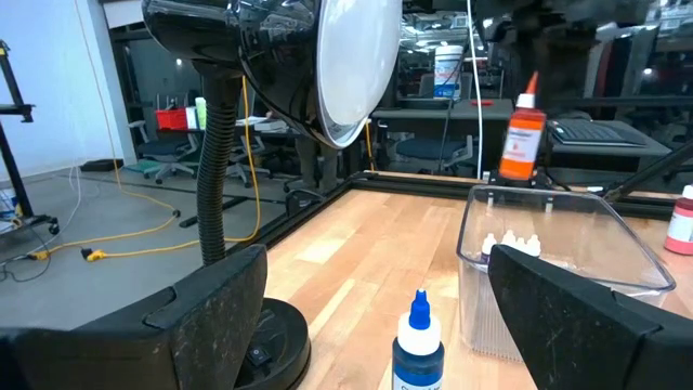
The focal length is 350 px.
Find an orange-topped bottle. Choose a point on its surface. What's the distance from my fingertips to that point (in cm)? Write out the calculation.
Where the fingertips would meet: pixel (382, 260), depth ~ 11.0 cm
Orange-topped bottle: pixel (527, 119), depth ~ 40.4 cm
Ahead = object depth - fingertip depth = 40.4 - 11.0 = 29.4 cm
Right of the fingertips ~ 19.7 cm
Down from the fingertips ~ -11.1 cm
Total distance = sqrt(ahead**2 + right**2 + down**2) = sqrt(29.4**2 + 19.7**2 + (-11.1)**2) = 37.1 cm
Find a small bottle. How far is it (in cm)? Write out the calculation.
Pixel: (417, 346)
Opposite edges: (395, 339), (440, 341)
Apparent size = sqrt((440 - 395)**2 + (341 - 339)**2) = 45 px
Physical size ~ 2.8 cm
Depth = focal length * physical size / apparent size = 350 * 2.8 / 45 = 21.8 cm
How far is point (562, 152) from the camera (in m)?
0.803
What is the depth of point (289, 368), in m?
0.289
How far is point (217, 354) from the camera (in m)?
0.075
